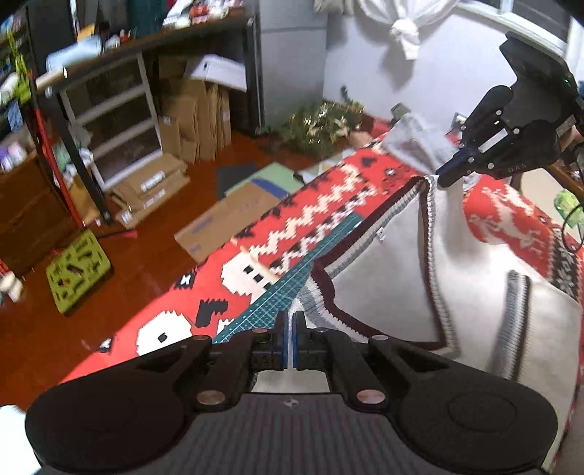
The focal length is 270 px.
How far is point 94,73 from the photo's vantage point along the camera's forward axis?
80.1 cm

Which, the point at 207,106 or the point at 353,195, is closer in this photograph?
the point at 353,195

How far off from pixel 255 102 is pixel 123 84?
718 millimetres

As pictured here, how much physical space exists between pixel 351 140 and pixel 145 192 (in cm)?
109.2

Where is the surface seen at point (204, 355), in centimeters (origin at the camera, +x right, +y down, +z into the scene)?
(-3.0, 3.4, 8.5)

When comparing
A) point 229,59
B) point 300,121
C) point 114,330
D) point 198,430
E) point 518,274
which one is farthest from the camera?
point 300,121

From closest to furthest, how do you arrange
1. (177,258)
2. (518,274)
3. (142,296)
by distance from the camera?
(518,274) < (142,296) < (177,258)

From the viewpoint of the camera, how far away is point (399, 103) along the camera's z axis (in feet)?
4.040

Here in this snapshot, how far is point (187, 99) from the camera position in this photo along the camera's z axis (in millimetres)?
1100

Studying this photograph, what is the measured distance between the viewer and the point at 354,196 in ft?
1.297

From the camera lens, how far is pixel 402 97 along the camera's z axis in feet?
4.122

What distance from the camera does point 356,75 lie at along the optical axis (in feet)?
4.426

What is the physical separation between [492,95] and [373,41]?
137.0cm

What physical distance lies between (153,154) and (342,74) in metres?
1.232

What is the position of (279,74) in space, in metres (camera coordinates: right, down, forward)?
(-0.065, -0.950, 1.207)

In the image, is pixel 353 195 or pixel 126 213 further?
pixel 126 213

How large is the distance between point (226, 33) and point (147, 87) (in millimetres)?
488

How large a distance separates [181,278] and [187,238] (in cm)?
74.4

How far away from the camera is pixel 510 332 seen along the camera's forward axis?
238 millimetres

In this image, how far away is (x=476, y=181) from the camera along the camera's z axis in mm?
426

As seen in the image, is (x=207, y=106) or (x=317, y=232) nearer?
(x=317, y=232)

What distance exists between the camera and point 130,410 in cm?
4.7

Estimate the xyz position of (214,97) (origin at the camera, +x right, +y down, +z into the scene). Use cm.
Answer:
(-36.8, -74.9, 110.4)
